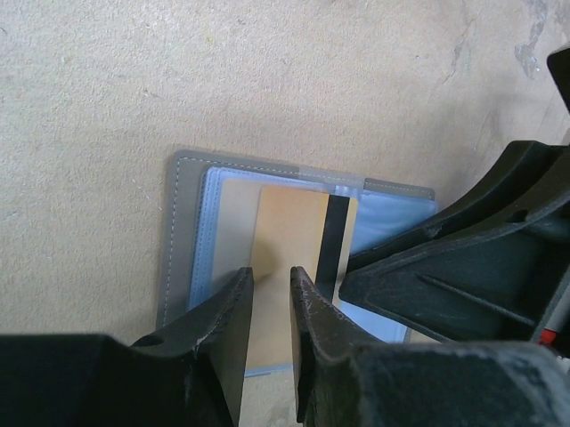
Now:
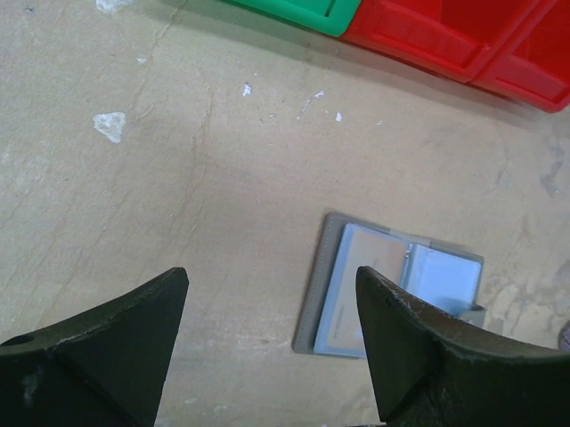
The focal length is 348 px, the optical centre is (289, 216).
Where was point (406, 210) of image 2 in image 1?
[307, 130]
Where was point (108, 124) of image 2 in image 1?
out of view
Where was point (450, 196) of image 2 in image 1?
[381, 95]
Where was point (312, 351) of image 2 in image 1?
hidden
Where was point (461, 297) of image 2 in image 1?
hidden
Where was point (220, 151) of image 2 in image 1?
out of view
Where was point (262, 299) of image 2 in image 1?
hidden
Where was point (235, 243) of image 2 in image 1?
out of view
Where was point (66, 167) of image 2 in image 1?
out of view
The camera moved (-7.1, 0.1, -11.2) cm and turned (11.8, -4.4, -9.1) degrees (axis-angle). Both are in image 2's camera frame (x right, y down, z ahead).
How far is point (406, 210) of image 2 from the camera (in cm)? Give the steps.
Same point in image 1: (307, 130)
Lens distortion: small
With the camera's turn undone = (307, 130) rotated by (-11.8, 4.4, 9.1) degrees = (341, 209)
Parallax in x = 341 − 406 = -65 px
Pixels from centre = 341 − 289 = 52 px
Depth = (focal length × move right − pixels from centre × move ahead) / parallax = (348 × (-7.1) − 52 × (-11.2)) / (-65) = (-2470.8 − (-582.4)) / (-65) = -1888.4 / (-65) = 29.1 cm
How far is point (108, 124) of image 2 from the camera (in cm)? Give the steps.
Same point in image 1: out of view, so can't triangulate
Depth by eye ≈ 19.2 cm
